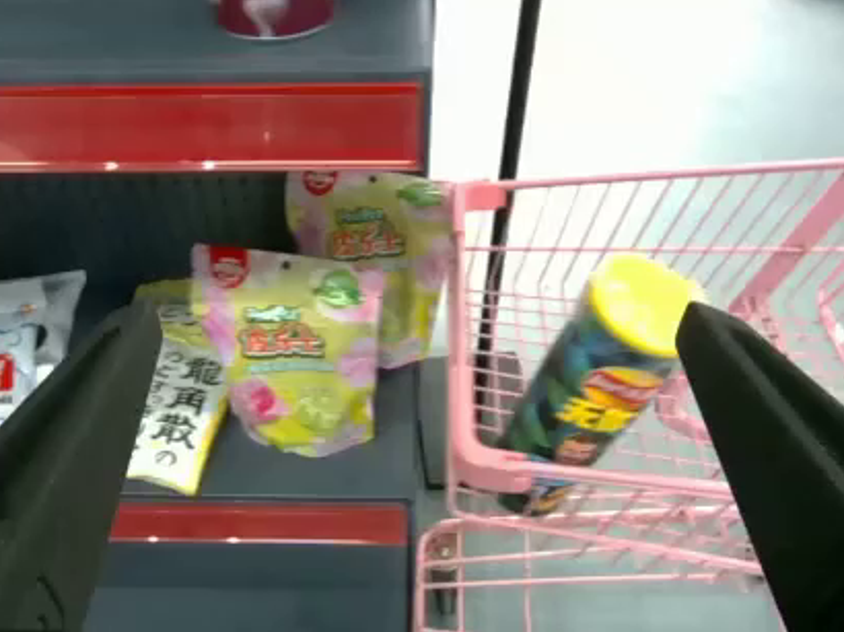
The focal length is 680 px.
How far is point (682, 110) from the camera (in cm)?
224.2
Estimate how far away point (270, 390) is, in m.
0.63
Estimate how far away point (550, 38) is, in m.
2.55
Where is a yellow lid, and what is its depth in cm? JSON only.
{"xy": [643, 293], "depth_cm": 38.1}
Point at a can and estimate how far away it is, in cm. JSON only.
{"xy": [610, 359], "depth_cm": 38.8}
